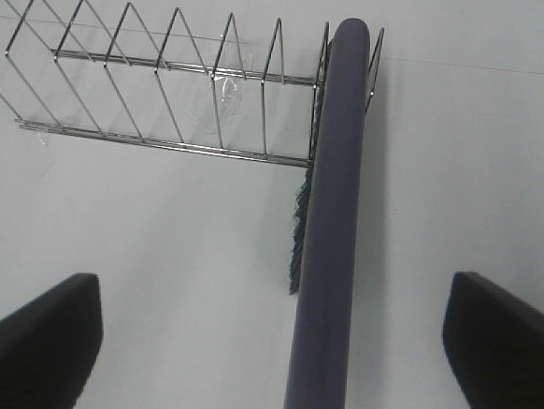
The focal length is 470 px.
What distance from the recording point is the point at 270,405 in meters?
0.34

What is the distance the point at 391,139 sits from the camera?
409 millimetres

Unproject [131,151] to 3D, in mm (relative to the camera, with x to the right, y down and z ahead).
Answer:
(-124, -47, 412)

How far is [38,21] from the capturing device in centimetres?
46.2

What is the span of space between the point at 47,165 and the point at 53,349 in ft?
1.16

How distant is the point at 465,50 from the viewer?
17.25 inches

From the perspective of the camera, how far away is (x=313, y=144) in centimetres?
40.9

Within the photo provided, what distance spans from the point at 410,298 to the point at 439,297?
0.02 m

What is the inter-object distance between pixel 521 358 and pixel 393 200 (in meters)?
0.31

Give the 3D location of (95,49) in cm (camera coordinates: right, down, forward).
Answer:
(-17.0, -15.0, 45.0)

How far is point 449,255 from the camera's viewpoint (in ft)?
1.22

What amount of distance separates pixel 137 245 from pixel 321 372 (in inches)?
8.29

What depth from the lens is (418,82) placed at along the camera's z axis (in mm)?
428

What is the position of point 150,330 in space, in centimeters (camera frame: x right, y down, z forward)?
(-9.2, 9.5, 36.0)

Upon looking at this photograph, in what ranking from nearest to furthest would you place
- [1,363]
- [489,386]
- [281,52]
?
[1,363] < [489,386] < [281,52]

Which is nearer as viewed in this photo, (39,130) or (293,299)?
(293,299)

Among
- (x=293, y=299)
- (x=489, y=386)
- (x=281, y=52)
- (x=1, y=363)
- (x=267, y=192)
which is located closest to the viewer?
(x=1, y=363)

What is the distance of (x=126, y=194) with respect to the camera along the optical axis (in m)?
0.40

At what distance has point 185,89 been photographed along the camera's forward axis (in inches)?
17.07

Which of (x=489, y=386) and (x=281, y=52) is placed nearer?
(x=489, y=386)

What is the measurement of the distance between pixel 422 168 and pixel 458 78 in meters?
0.10

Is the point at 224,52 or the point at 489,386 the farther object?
the point at 224,52

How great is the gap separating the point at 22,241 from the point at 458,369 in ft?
1.20
